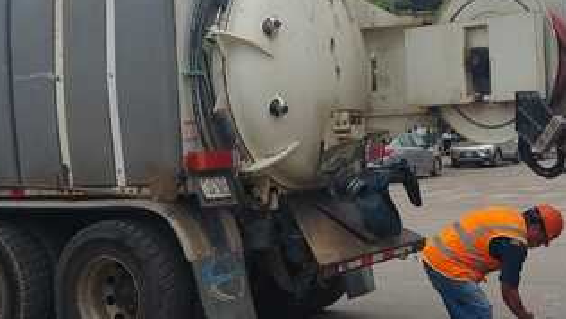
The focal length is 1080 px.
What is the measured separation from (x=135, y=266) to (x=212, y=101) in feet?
4.24

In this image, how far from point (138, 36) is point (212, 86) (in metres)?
0.65

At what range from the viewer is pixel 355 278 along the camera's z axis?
30.7 ft

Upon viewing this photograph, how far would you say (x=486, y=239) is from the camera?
6830mm

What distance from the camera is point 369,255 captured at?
8.24 m

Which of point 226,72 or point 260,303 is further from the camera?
point 260,303

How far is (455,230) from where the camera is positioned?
7.05 m

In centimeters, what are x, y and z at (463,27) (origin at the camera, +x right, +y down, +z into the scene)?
(132, -96, 778)

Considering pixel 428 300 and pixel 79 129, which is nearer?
pixel 79 129

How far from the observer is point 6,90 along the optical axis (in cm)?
861

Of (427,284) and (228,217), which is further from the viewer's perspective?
(427,284)

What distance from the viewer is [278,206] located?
26.5 feet

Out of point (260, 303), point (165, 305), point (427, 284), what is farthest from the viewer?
point (427, 284)

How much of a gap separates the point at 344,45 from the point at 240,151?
49.4 inches

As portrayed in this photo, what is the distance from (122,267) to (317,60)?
209 centimetres

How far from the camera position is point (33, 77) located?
8442 mm

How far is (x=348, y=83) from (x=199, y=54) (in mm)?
1235

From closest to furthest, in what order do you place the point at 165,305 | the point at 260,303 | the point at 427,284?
1. the point at 165,305
2. the point at 260,303
3. the point at 427,284

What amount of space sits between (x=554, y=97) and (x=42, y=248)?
13.4ft

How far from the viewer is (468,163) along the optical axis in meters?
35.0

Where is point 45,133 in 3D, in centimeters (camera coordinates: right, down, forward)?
(-180, -20, 840)

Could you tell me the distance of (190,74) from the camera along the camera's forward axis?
7.71 m

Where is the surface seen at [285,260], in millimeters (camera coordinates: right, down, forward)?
(24, 767, 8250)
